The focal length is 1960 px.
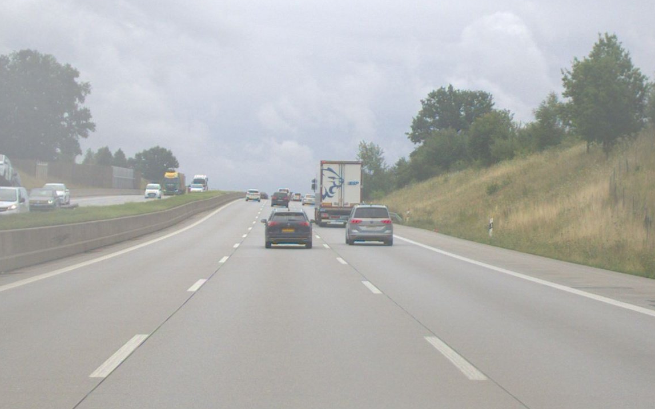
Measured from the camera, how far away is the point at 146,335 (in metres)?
23.7

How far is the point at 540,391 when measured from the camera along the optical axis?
1692 centimetres

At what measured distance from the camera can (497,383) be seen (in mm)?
17690

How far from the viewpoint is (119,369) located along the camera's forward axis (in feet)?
60.8

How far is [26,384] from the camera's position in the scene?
55.5 ft

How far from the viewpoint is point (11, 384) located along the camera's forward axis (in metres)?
16.9

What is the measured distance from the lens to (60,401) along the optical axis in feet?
50.9

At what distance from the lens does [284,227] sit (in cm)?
6953

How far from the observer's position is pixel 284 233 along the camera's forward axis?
227 ft
